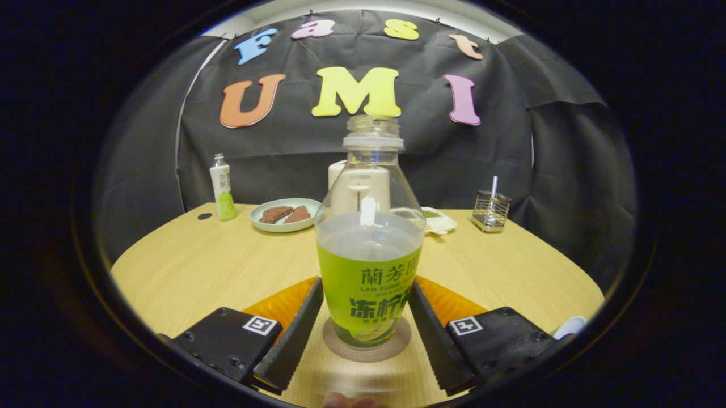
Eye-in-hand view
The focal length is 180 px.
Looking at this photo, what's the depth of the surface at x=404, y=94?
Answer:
Around 55.9 centimetres.
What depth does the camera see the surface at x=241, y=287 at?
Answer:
18.5 centimetres from the camera.
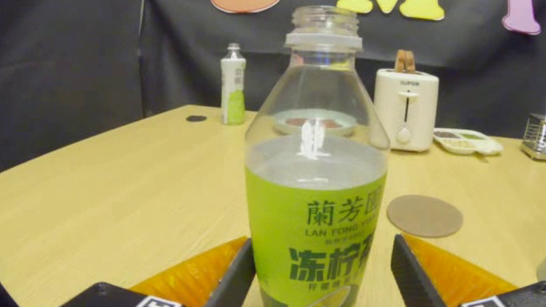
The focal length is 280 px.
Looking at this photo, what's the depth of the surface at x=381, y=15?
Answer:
Around 68.1 centimetres.
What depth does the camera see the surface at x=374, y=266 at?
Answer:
20.7 centimetres from the camera.
